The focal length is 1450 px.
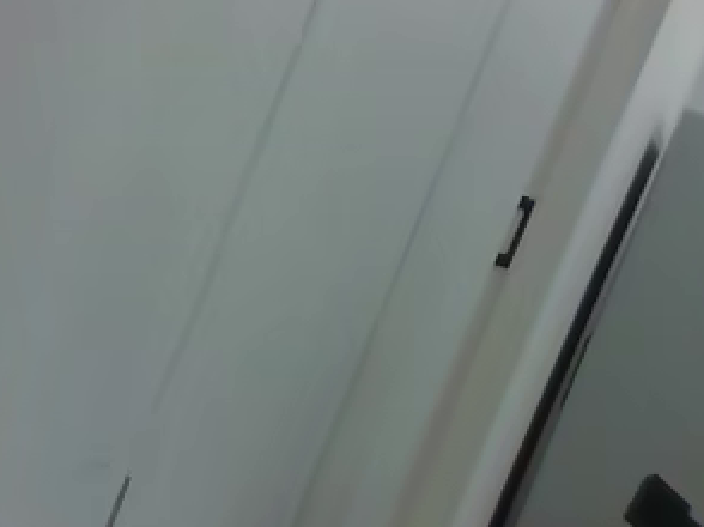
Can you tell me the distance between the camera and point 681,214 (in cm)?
246.4

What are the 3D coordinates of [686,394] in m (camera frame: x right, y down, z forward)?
(0.538, 0.214, 2.438)

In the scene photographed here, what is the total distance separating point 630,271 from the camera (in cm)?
245.5

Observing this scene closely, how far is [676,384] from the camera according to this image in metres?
2.44

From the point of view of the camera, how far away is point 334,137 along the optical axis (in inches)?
27.99

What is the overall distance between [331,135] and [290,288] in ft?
0.27

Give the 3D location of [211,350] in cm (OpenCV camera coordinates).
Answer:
(-6.3, 3.9, 65.2)

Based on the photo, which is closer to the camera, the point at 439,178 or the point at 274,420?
the point at 274,420

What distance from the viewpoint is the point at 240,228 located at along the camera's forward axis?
629 millimetres

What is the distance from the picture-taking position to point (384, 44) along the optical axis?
73.3cm

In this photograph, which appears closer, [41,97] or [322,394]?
[41,97]

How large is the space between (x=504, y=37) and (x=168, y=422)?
1.466 feet

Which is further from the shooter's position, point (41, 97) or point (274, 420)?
point (274, 420)

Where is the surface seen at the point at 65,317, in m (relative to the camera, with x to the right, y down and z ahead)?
(-0.097, 0.018, 0.490)

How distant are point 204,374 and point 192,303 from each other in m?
0.06

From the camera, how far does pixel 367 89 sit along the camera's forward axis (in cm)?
73.5

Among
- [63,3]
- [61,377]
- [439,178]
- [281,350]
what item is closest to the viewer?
[63,3]

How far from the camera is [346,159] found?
74.3cm

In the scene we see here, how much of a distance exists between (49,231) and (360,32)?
0.27m

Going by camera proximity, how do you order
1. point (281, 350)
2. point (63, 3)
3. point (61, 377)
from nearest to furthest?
point (63, 3), point (61, 377), point (281, 350)

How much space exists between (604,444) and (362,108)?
1.78 metres

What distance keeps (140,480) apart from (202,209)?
129 millimetres

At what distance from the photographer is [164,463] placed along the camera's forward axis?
25.47 inches
